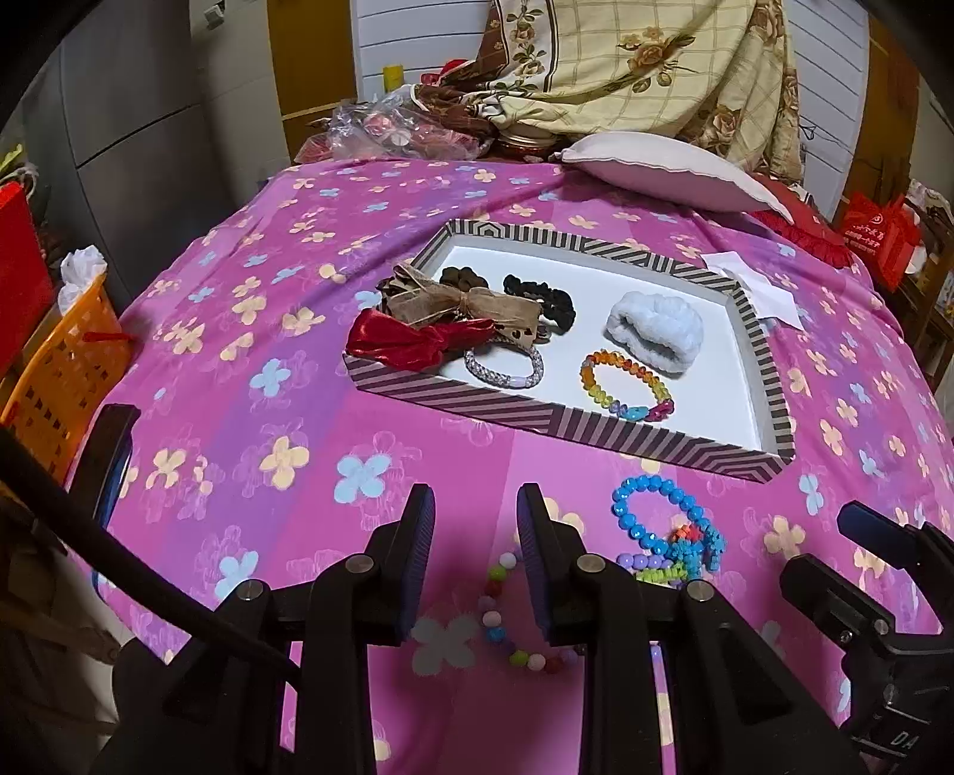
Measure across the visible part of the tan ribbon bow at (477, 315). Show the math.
Real size ≈ 12.6 cm
Edges: (378, 286), (536, 332)
Size in pixels = √((536 − 378)² + (332 − 286)²) = 165 px
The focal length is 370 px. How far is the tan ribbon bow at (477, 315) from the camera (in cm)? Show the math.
Distance from the camera = focal length × real size / size in pixels = 370 × 12.6 / 165 = 28.3 cm
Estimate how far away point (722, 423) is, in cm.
24.3
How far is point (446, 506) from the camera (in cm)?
21.3
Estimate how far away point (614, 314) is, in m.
0.28
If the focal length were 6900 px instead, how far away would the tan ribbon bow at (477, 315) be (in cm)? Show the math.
Distance from the camera = focal length × real size / size in pixels = 6900 × 12.6 / 165 = 526.9 cm
